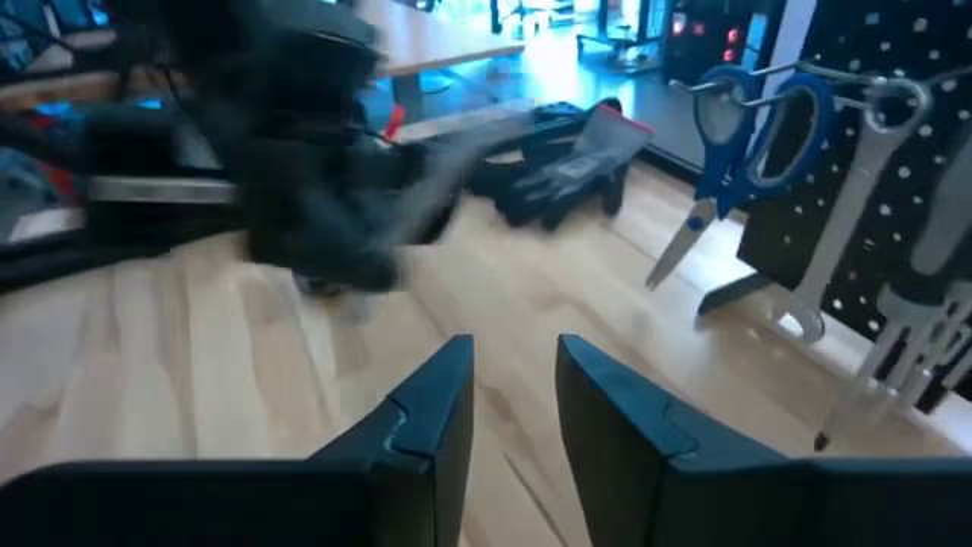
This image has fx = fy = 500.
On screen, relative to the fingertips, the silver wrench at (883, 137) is higher.
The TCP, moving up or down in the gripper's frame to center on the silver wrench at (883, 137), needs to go 1.4 inches up.
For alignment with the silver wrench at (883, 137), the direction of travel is right.
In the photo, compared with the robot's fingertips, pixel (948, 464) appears lower.
